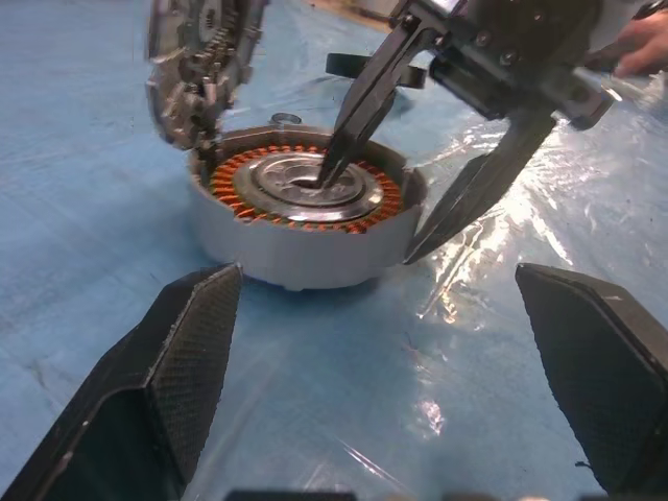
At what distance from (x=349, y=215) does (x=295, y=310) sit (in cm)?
3.8

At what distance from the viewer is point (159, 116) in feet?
0.394

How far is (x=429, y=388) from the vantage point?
5.09 inches

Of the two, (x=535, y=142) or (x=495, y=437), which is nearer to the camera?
(x=495, y=437)

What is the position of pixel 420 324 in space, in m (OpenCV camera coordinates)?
(0.030, 0.026, 0.150)

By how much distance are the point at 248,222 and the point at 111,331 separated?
0.053 metres

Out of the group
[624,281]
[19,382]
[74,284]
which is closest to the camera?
[19,382]

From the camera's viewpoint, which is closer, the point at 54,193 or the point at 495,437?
the point at 495,437

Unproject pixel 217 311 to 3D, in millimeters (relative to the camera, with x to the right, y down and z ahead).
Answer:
(-25, 12, 85)

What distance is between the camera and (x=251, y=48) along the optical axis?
0.158 meters

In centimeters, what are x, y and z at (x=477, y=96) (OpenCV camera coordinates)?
(5.3, -6.0, 15.6)

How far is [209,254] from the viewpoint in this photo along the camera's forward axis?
5.74 inches

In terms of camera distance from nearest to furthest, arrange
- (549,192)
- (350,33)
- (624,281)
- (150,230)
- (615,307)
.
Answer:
(615,307), (150,230), (624,281), (549,192), (350,33)

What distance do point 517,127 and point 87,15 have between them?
15.31 inches

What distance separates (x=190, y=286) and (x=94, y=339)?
0.203 ft

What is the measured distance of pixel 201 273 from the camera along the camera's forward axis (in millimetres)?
88

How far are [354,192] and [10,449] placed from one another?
12.5cm

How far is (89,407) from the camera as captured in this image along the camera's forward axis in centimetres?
5.6

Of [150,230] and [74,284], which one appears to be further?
[150,230]

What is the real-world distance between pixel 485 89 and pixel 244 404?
136mm

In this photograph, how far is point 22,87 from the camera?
0.761 feet

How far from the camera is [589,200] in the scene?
26.6 centimetres

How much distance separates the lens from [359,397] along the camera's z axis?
0.398 feet
